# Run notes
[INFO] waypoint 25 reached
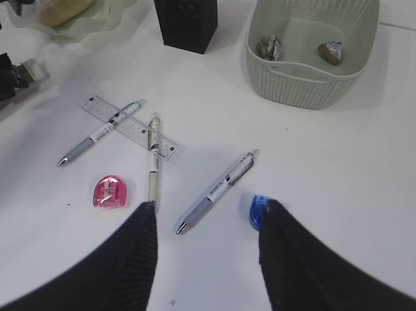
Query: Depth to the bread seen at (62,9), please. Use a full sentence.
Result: The photo places the bread seen at (62,9) at a depth of 53.9 cm.
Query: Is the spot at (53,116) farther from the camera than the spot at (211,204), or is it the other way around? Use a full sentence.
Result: Between the spot at (53,116) and the spot at (211,204), the greater distance from the camera belongs to the spot at (53,116).
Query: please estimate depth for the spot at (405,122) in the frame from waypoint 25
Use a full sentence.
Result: Relative to the camera, the spot at (405,122) in the frame from waypoint 25 sits at a depth of 44.1 cm.
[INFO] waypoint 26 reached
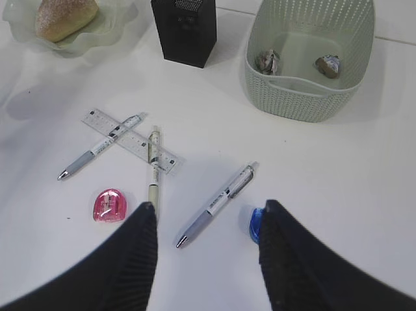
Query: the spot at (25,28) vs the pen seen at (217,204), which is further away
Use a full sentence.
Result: Comparing how far the spot at (25,28) and the pen seen at (217,204) are from the camera, the farther is the spot at (25,28).
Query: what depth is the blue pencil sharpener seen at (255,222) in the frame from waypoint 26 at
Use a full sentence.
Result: The photo places the blue pencil sharpener seen at (255,222) in the frame from waypoint 26 at a depth of 37.8 cm.
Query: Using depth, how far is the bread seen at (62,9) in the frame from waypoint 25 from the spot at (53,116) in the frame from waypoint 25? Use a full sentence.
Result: From the bread seen at (62,9) in the frame from waypoint 25 to the spot at (53,116) in the frame from waypoint 25 it is 19.5 cm.
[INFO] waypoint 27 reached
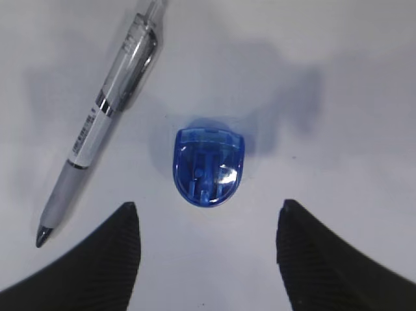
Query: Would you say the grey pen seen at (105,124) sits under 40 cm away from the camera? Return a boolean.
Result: True
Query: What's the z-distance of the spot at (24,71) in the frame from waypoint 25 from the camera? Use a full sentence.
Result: As far as I can tell, the spot at (24,71) in the frame from waypoint 25 is 47.0 cm from the camera.
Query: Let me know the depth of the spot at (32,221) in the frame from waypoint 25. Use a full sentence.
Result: Relative to the camera, the spot at (32,221) in the frame from waypoint 25 sits at a depth of 40.2 cm.
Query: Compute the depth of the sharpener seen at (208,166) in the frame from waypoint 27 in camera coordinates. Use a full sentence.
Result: The photo places the sharpener seen at (208,166) in the frame from waypoint 27 at a depth of 16.4 cm.
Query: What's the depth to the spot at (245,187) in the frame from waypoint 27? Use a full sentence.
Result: The camera's distance to the spot at (245,187) in the frame from waypoint 27 comes out to 18.2 cm.
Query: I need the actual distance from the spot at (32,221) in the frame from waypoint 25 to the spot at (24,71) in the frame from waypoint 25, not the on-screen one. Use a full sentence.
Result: The spot at (32,221) in the frame from waypoint 25 and the spot at (24,71) in the frame from waypoint 25 are 22.1 cm apart.
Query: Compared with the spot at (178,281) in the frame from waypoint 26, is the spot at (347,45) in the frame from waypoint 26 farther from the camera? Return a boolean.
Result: True
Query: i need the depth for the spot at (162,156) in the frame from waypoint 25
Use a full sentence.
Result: The z-distance from the camera to the spot at (162,156) in the frame from waypoint 25 is 42.6 cm.
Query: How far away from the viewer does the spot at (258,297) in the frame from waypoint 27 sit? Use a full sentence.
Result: The spot at (258,297) in the frame from waypoint 27 lies at roughly 19.6 cm from the camera.
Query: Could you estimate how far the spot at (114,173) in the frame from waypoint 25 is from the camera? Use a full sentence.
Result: The range from the camera to the spot at (114,173) in the frame from waypoint 25 is 42.7 cm.
